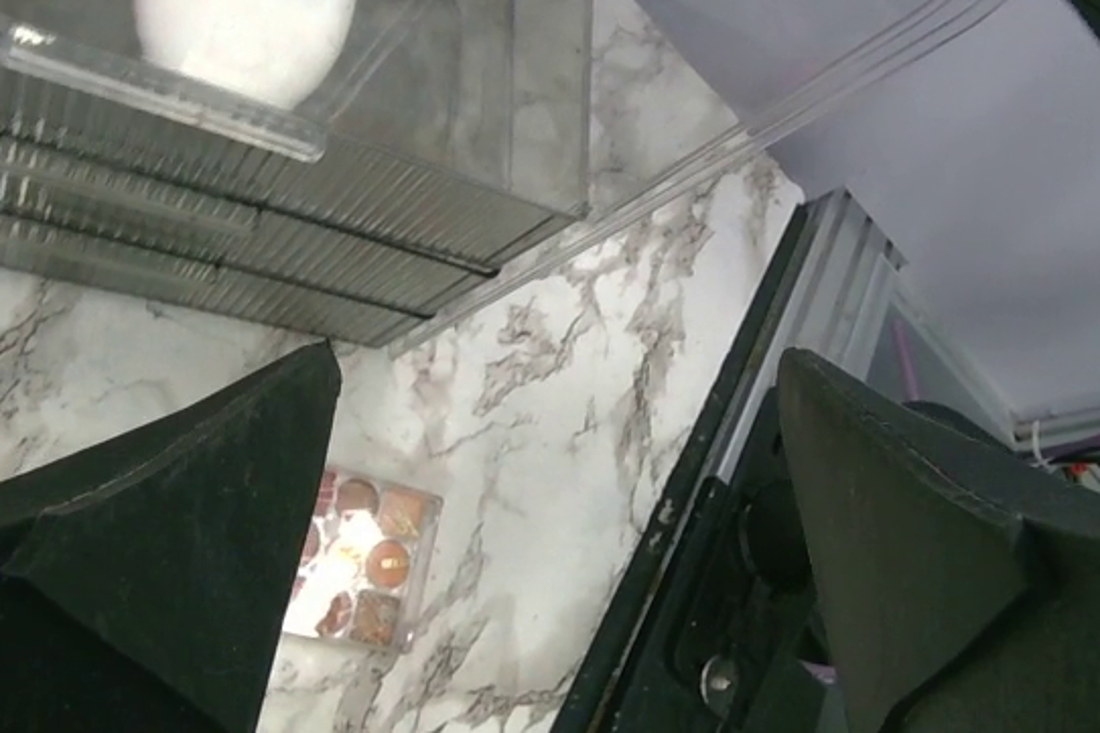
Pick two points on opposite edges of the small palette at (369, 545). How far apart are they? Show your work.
Actual size: about 6.3 cm
Opposite edges: (343, 639), (387, 481)
Apparent size = sqrt((387 - 343)^2 + (639 - 481)^2) = 164 px
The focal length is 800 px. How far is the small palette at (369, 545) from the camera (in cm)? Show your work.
Depth = focal length * actual size / apparent size = 800 * 6.3 / 164 = 30.7 cm
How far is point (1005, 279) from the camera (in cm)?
63.8
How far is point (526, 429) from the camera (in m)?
0.403
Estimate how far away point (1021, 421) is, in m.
0.714
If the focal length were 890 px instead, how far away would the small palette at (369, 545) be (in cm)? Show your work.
Depth = focal length * actual size / apparent size = 890 * 6.3 / 164 = 34.2 cm
